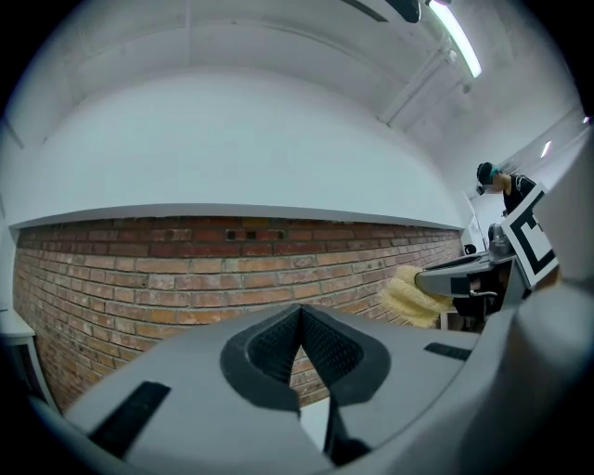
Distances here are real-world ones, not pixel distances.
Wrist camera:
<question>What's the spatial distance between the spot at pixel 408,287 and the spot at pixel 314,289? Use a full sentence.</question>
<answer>The segment joining the spot at pixel 408,287 and the spot at pixel 314,289 has a length of 41.5 centimeters.</answer>
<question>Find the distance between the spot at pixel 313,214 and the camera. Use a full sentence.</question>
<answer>The depth of the spot at pixel 313,214 is 53.9 centimeters.</answer>
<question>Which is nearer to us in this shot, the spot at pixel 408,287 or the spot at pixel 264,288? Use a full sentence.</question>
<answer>Depth-wise, of the spot at pixel 408,287 and the spot at pixel 264,288, the nearer is the spot at pixel 408,287.</answer>
